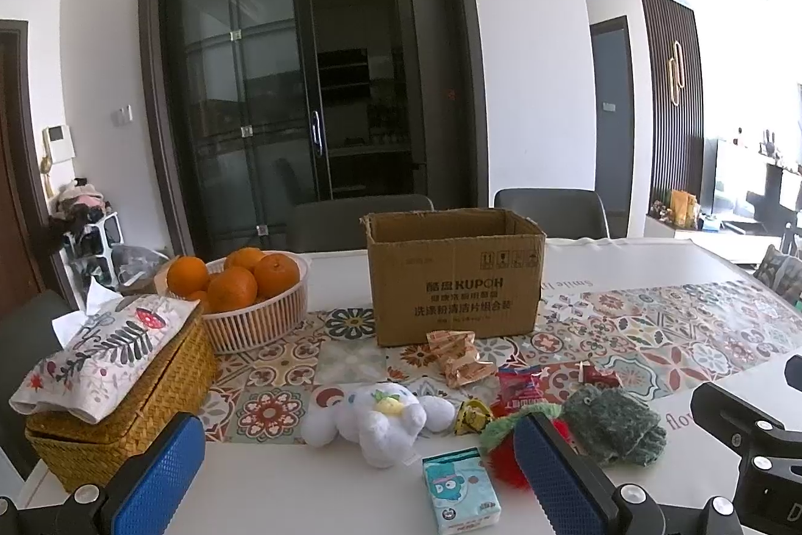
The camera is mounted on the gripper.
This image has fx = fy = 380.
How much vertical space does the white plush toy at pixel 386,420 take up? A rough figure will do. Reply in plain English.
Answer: I'd say 7 centimeters.
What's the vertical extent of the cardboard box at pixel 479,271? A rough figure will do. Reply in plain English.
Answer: It's 15 centimeters tall.
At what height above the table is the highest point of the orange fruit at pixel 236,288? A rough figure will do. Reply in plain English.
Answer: It reaches 12 centimeters.
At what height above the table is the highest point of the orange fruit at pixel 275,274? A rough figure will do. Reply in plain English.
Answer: It reaches 11 centimeters.
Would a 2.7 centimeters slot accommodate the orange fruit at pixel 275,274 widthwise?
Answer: No
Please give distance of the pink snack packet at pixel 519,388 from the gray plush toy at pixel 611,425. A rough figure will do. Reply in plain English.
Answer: 11 centimeters or so.
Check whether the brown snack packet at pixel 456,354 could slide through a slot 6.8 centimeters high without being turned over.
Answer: Yes
